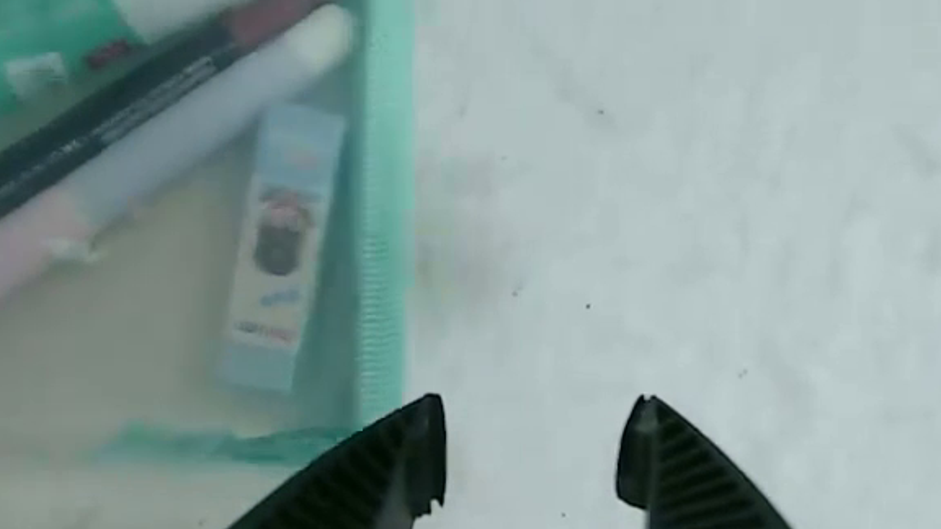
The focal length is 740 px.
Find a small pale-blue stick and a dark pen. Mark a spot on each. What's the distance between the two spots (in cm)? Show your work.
Small pale-blue stick: pixel (278, 248), depth ≈ 17.9 cm
Dark pen: pixel (126, 106), depth ≈ 17.5 cm
Offset in the image plane ≈ 4.8 cm
Depth offset = 17.9 - 17.5 = 0.4 cm
Distance = √(offset in the image plane² + depth offset²) = √(4.8² + 0.4²) = 4.8 cm
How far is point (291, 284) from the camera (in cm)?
17.9
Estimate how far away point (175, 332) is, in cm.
18.2
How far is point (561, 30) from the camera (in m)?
0.188
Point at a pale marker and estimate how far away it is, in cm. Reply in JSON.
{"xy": [191, 134], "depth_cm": 17.7}
